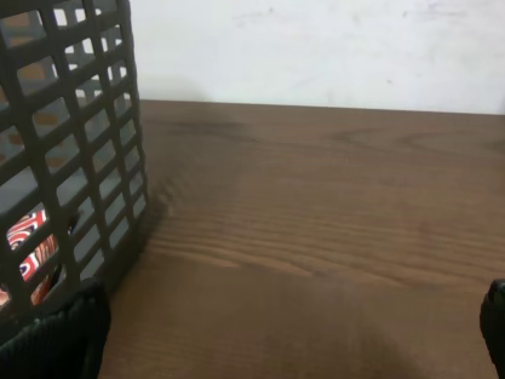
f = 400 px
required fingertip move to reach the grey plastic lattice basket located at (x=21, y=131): left 12.8 cm; up 0.4 cm; forward 10.1 cm
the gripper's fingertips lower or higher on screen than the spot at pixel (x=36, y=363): higher
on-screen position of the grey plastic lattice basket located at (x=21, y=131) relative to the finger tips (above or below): above
